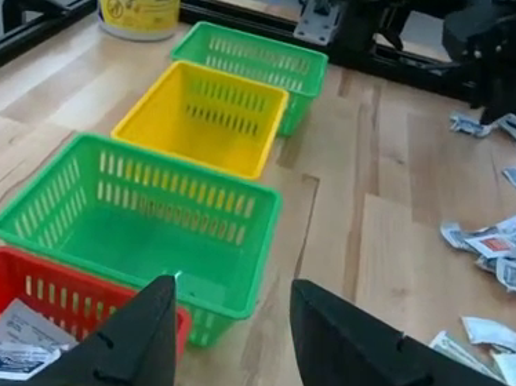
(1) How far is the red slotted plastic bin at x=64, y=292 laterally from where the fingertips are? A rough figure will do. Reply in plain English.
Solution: Around 3 inches left.
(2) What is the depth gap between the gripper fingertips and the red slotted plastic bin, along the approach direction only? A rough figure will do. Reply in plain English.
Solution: 5 inches ahead.
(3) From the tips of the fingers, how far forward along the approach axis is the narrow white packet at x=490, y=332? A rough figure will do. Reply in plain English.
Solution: 7 inches or so.
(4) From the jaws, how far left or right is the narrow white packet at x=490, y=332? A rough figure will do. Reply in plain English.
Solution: For the narrow white packet at x=490, y=332: 8 inches right.
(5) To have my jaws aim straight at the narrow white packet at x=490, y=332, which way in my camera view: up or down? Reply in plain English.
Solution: The gripper should go down.
